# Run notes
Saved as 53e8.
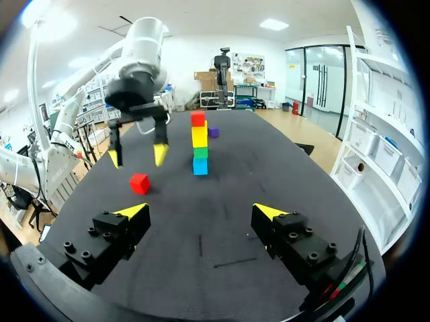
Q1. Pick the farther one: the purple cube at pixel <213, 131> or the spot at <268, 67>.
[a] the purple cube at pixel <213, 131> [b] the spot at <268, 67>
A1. b

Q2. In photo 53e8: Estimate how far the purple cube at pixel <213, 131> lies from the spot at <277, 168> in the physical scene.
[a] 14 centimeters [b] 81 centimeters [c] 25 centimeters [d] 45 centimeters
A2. c

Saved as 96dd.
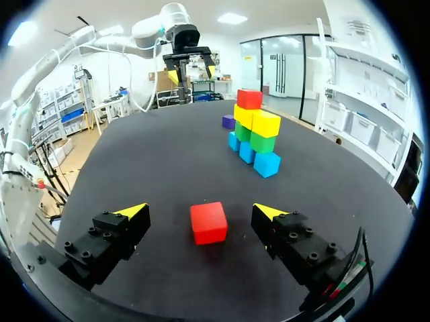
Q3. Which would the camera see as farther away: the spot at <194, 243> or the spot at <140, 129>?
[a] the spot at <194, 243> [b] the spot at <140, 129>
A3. b

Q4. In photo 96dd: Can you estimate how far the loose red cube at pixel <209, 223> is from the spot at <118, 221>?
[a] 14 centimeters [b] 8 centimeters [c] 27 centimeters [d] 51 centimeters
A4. b

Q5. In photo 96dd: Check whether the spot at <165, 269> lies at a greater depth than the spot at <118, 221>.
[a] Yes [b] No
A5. a

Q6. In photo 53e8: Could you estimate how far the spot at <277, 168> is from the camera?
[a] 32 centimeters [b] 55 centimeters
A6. a

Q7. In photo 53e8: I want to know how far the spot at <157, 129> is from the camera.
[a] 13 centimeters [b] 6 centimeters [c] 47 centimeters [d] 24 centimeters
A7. d

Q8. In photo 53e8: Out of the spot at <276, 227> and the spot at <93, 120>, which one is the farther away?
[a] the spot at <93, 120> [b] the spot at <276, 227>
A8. a

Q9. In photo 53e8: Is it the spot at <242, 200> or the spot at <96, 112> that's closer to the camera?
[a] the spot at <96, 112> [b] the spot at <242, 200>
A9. b

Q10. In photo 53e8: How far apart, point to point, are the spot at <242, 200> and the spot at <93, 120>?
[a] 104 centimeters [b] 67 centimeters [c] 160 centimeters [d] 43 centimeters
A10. c

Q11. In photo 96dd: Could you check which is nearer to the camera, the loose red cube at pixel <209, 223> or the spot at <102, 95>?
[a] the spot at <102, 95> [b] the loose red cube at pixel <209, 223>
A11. b

